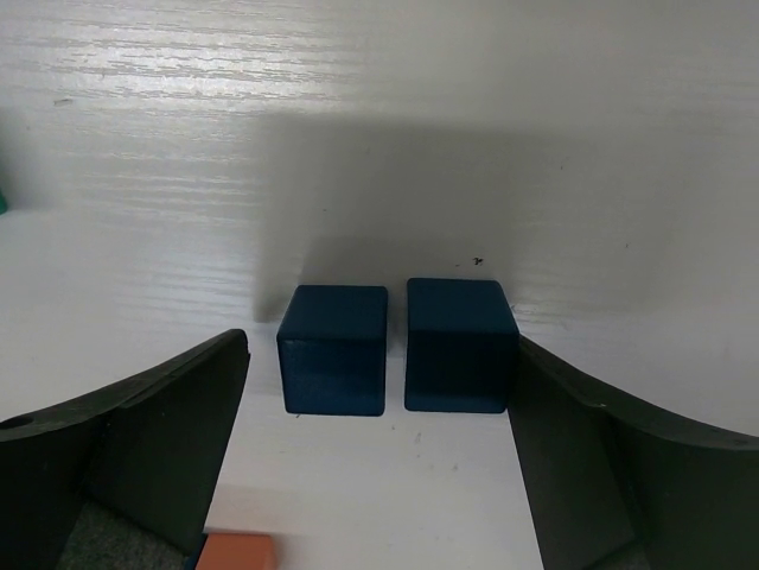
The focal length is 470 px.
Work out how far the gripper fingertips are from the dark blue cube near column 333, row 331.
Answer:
Around 26 millimeters.
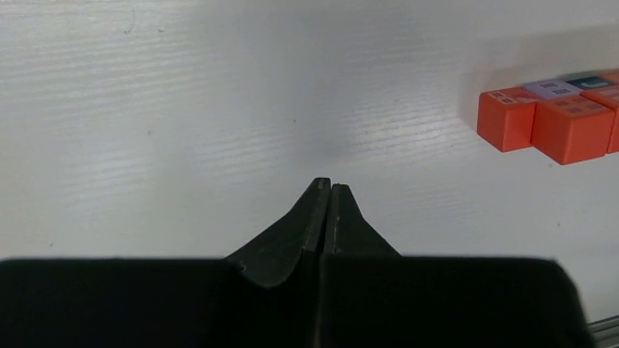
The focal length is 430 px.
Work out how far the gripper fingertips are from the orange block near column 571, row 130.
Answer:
Around 153 millimeters.
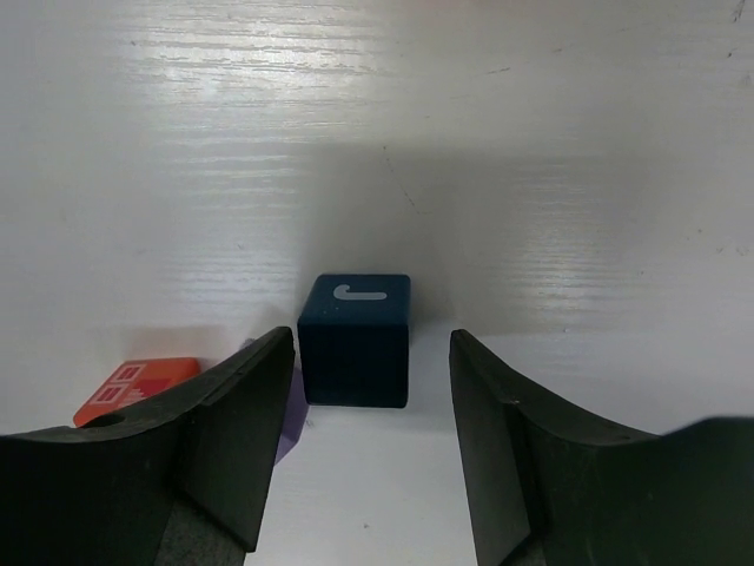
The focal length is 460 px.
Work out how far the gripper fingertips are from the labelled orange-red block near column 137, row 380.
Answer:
Around 82 millimeters.
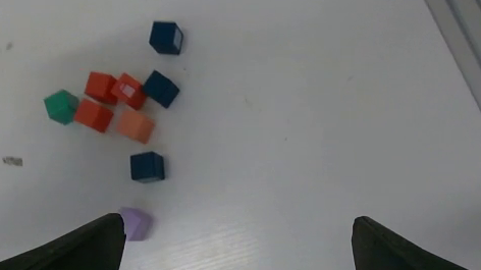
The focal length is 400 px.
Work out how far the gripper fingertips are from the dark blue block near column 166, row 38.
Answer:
Around 392 millimeters.
